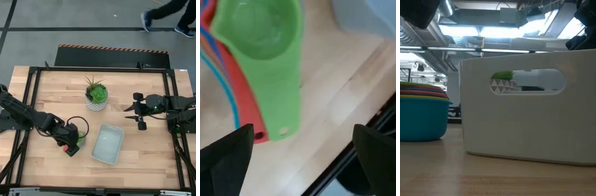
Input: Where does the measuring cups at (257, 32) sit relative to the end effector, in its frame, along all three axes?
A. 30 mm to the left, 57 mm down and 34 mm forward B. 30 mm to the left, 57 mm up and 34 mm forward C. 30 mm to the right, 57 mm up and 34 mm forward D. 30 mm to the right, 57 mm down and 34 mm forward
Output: B
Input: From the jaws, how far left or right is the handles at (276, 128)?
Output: 19 mm to the left.
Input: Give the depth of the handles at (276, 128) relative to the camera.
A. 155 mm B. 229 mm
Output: A
